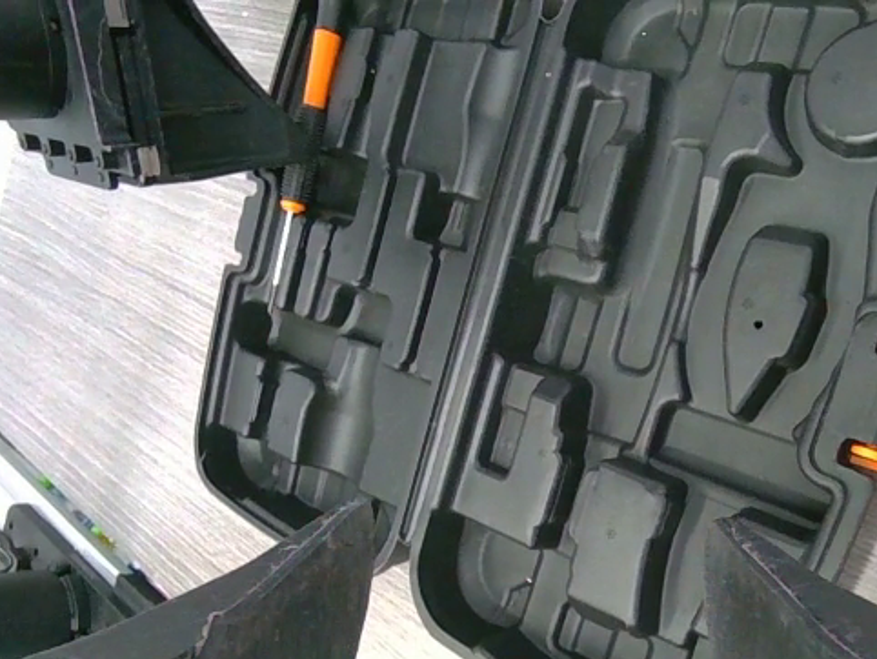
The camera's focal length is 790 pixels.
Prompt: To slide the case seen at [623, 241] to the horizontal centre of the photo, which way should it move, left or right?
A: right B: left
Response: B: left

Prompt: Moving sideways, through which edge could the case seen at [623, 241] leave the frame after the shorter trip: left or right?
A: right B: left
Response: A: right

